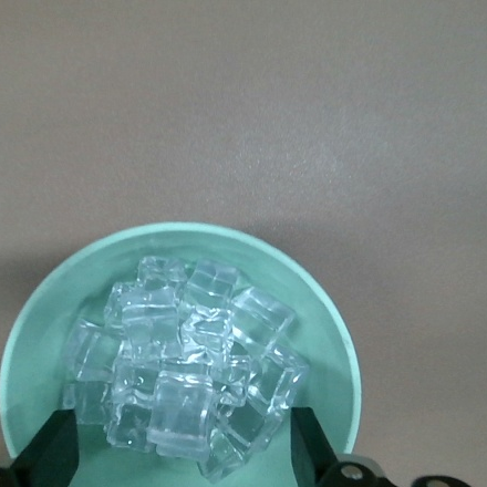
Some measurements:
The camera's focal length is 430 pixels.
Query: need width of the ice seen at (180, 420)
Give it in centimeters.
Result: 2.5 centimeters.
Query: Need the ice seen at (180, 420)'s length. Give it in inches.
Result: 1.4 inches.
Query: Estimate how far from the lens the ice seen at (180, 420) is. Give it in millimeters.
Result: 184 millimeters.
